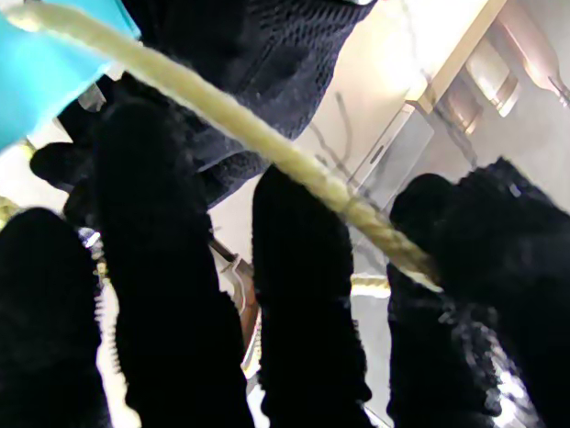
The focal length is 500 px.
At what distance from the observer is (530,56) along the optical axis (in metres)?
0.785

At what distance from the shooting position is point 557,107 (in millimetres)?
809

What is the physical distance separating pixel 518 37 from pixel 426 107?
222 millimetres

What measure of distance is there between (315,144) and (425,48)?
21.9 cm

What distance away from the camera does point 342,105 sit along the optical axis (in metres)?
0.617

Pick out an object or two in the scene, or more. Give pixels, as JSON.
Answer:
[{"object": "cord", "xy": [247, 135]}]

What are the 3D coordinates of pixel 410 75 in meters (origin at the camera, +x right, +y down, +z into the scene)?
(0.163, -0.178, 0.668)

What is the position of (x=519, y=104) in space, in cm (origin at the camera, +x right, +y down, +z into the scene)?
(35.0, -16.2, 76.7)

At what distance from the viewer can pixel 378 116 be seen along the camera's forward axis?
64.2 cm

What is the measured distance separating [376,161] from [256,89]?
50.0 cm

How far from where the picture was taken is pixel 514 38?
0.768 metres

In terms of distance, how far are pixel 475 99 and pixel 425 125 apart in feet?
0.336

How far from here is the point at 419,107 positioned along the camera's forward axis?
2.213 ft

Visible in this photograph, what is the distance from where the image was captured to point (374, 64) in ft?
2.103

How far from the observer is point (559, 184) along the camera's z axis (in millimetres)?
803
